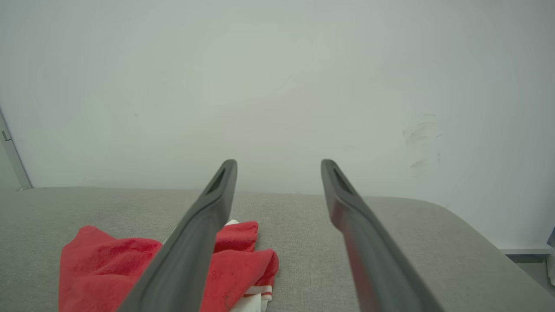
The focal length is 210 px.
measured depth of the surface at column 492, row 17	18.8 inches
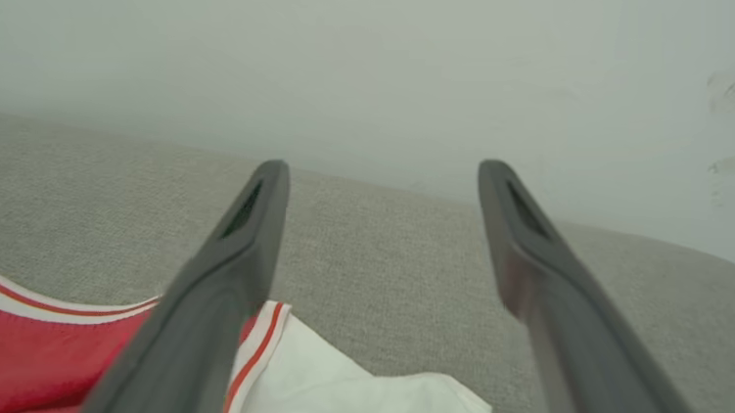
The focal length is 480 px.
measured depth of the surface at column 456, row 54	20.6 inches
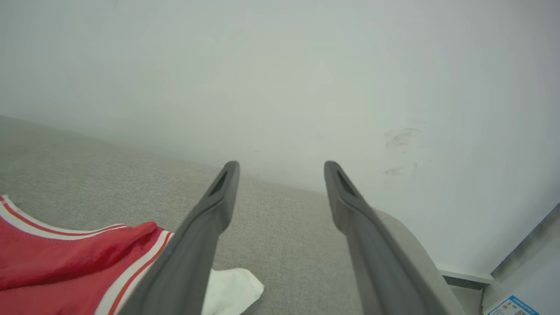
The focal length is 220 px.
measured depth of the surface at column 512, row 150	20.2 inches
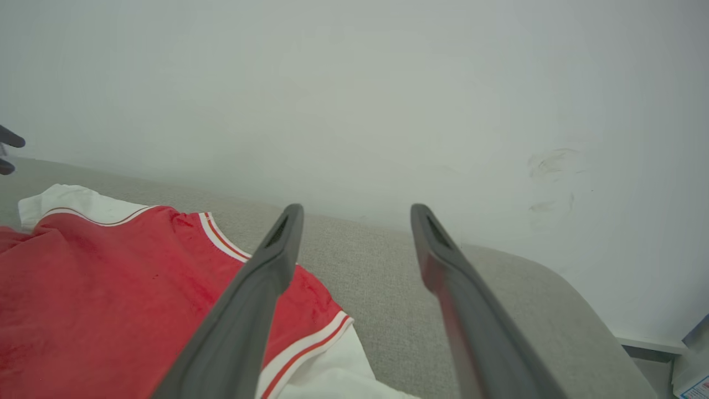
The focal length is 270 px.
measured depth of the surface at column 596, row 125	18.0 inches
